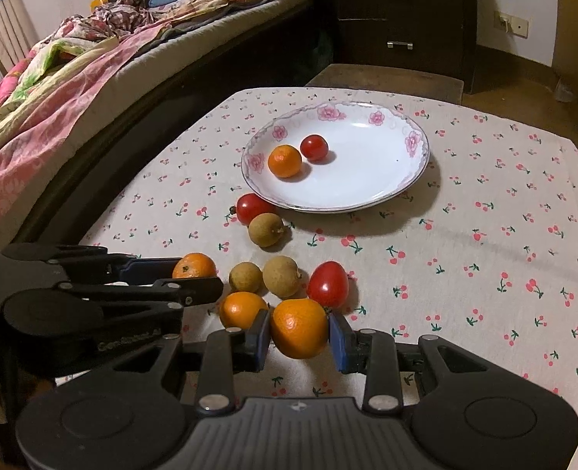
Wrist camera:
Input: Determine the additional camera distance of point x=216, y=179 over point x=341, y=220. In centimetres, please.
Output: 8.1
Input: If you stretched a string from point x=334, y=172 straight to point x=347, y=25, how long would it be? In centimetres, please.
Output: 92.1
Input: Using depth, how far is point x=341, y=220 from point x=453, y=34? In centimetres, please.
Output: 95.5
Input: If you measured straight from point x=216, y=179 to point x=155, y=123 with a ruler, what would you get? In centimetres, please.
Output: 21.1
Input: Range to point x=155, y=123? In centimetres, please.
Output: 42.6
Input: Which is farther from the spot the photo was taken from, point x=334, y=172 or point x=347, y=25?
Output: point x=347, y=25
